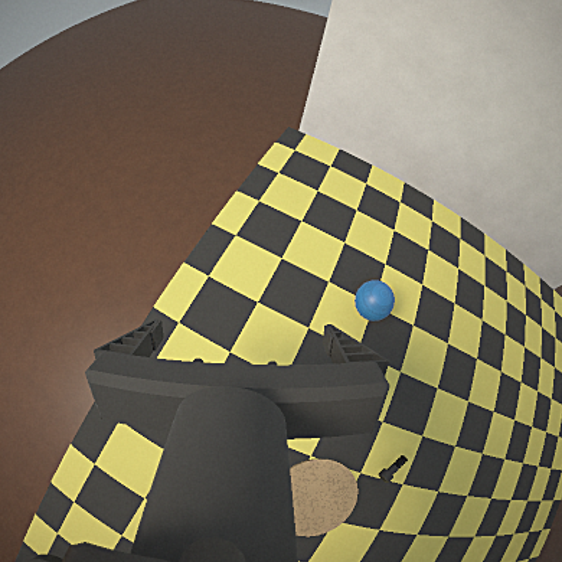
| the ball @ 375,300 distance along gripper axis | 8.2 centimeters |
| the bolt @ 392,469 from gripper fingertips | 21.8 centimeters |
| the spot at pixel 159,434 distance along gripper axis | 1.1 centimeters |
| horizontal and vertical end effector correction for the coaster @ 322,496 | 7.1 centimeters right / 17.8 centimeters down |
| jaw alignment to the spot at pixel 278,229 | 3.3 centimeters right / 4.1 centimeters up |
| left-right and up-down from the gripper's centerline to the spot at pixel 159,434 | 8.2 centimeters left / 12.2 centimeters down |
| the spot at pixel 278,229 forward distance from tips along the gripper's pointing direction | 17.0 centimeters |
